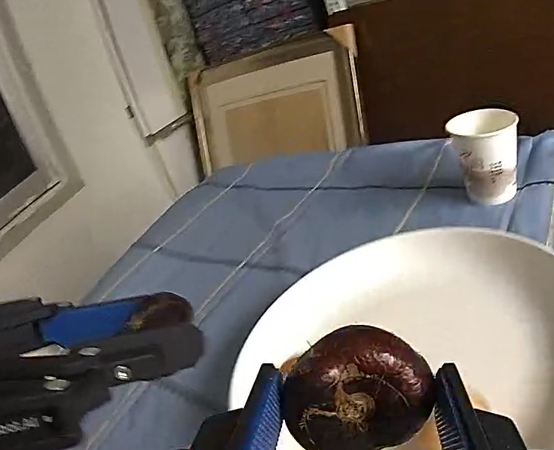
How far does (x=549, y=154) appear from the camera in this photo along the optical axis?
0.46 m

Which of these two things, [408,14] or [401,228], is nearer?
[401,228]

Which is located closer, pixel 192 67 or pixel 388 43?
pixel 388 43

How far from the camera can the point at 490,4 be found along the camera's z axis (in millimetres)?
1036

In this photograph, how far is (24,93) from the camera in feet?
4.29

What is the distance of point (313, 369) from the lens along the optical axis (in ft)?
0.37

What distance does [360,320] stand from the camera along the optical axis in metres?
0.36

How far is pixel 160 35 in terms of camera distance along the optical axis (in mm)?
1596

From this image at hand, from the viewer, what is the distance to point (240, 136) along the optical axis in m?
1.59

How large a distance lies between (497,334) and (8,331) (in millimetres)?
302

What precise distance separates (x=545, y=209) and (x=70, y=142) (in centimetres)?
139.1

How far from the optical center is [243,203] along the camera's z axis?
0.66m

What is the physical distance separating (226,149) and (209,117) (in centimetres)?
13.6

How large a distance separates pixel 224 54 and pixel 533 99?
110.6 centimetres

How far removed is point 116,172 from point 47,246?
352 mm

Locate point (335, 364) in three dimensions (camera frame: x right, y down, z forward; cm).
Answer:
(1.4, 3.5, 11.3)

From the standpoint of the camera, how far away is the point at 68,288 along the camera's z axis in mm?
1388

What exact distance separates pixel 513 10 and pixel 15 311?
4.077 ft

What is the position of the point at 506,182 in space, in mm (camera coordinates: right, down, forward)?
(228, -46, 424)

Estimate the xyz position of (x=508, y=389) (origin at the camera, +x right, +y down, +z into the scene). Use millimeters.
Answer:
(144, 104, 254)

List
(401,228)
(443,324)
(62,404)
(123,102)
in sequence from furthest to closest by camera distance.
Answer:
(123,102)
(401,228)
(443,324)
(62,404)

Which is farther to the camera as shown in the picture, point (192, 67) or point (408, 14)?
point (192, 67)

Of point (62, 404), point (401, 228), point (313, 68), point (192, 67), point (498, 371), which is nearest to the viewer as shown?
point (62, 404)
